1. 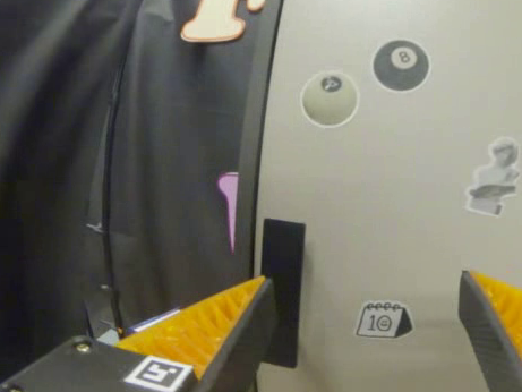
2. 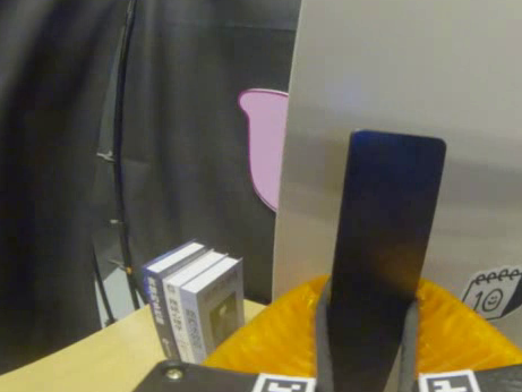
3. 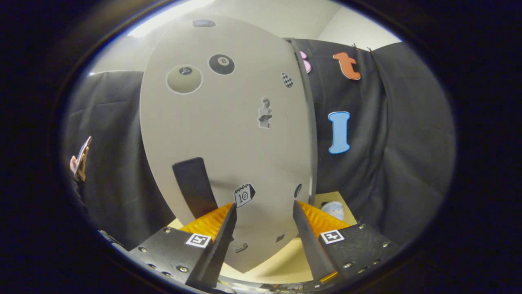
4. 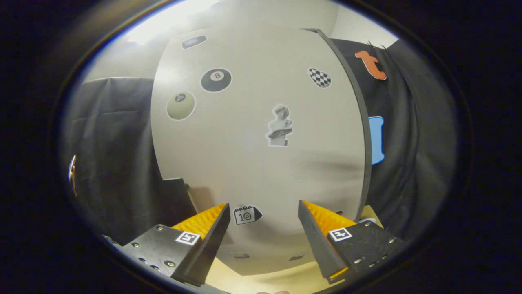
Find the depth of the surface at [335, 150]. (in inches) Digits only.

7.0

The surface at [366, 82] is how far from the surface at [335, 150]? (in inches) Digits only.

32.4

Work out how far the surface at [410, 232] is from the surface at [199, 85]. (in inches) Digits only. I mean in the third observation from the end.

28.4

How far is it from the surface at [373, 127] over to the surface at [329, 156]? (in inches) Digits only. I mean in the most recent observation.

30.1

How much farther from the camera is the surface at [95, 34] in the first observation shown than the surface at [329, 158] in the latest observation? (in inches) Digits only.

24.3

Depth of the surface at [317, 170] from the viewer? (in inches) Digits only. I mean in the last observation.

6.9

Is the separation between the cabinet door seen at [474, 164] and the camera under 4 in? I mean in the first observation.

No

